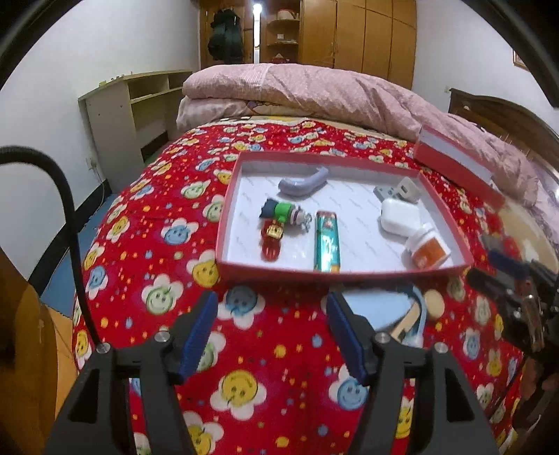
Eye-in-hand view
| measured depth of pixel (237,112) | 0.652 m |
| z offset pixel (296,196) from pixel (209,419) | 0.141 m |
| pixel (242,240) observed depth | 0.210 m |
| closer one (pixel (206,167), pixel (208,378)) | pixel (208,378) |
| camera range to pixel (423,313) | 0.148 m |
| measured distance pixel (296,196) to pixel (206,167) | 0.151 m |
